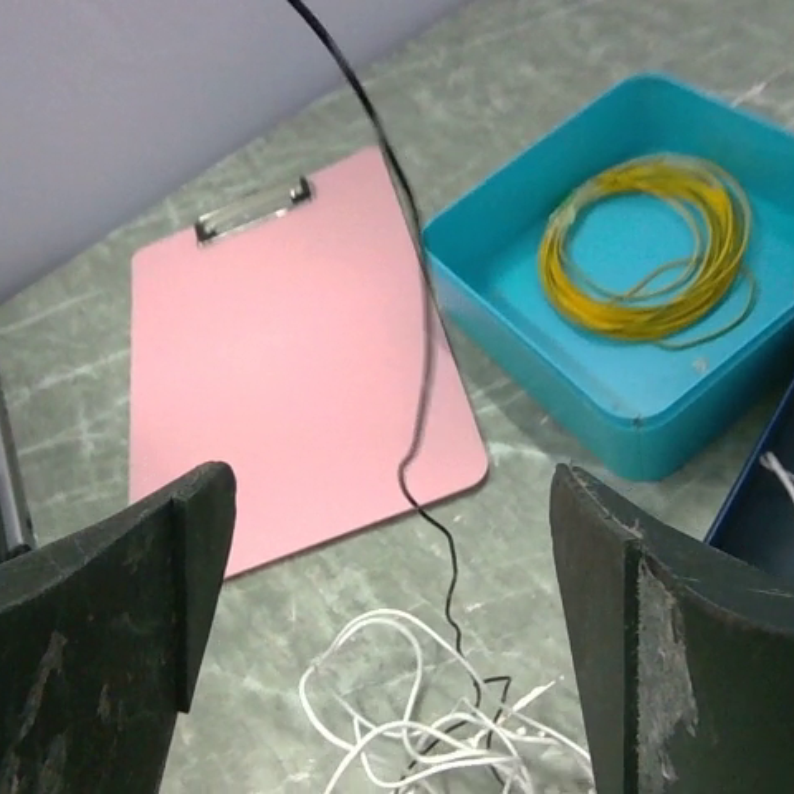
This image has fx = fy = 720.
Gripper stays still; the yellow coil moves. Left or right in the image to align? left
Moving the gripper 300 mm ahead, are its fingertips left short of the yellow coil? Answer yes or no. no
